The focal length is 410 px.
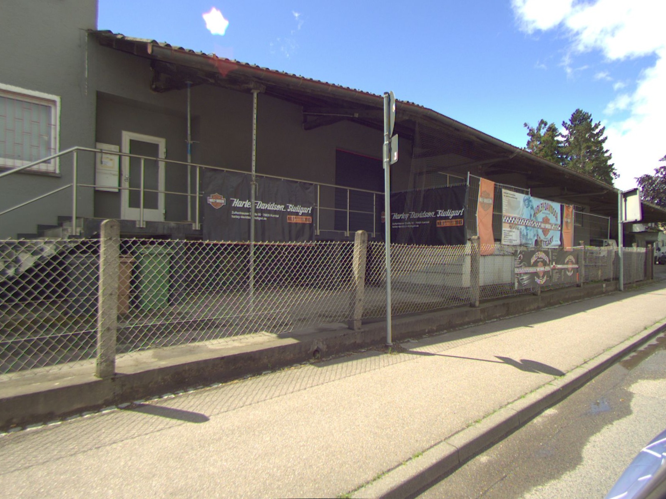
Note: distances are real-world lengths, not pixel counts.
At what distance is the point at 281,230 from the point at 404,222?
3.22 metres

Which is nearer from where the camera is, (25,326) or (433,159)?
(25,326)

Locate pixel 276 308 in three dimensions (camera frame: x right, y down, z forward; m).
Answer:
(-1.01, 1.02, 7.35)

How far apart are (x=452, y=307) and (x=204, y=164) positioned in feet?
16.9

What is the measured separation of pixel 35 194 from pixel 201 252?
338 centimetres

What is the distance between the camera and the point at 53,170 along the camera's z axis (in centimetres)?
753

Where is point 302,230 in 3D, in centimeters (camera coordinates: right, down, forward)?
(-69, -41, 931)

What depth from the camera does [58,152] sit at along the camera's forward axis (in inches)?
289

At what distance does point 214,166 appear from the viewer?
25.8 ft

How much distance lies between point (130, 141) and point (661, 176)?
268ft

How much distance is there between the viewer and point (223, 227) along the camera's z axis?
8.01m

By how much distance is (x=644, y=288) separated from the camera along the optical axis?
47.9ft

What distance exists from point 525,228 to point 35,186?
11508 mm

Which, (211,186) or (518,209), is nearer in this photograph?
(211,186)

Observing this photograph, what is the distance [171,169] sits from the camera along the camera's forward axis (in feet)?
31.0

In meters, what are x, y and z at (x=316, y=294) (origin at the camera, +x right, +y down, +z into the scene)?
(-0.37, 0.97, 9.24)

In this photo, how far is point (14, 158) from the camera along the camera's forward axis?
286 inches

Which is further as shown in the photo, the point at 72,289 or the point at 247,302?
the point at 247,302

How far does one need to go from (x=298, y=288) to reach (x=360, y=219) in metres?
4.18

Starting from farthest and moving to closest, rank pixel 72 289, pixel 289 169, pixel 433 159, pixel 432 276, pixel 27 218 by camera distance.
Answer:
pixel 433 159 > pixel 289 169 > pixel 432 276 > pixel 27 218 > pixel 72 289

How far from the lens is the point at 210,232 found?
7.79 meters

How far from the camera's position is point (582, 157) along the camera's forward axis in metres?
61.7

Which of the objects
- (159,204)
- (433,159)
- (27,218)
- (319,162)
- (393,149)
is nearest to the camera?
(393,149)
